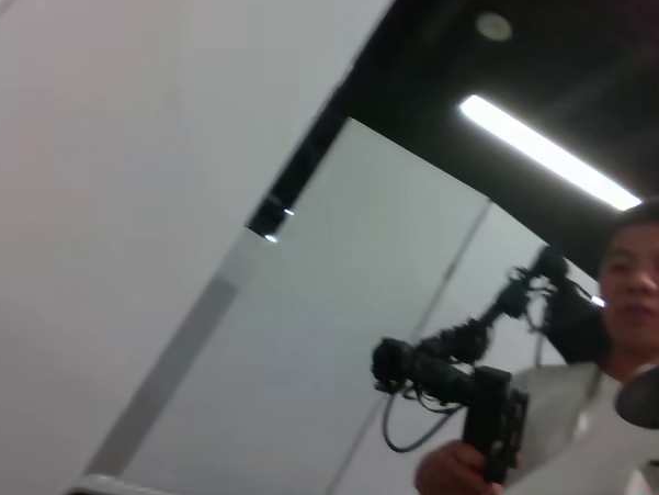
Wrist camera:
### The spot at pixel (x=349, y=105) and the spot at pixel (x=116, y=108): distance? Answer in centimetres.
439.1 centimetres

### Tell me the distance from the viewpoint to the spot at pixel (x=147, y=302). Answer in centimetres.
78.1 centimetres

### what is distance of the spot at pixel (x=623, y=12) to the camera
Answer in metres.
3.199 metres

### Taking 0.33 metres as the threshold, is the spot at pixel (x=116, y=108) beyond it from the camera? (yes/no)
yes

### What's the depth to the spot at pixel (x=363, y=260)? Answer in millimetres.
1432 millimetres

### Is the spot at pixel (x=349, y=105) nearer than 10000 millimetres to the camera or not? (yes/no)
yes

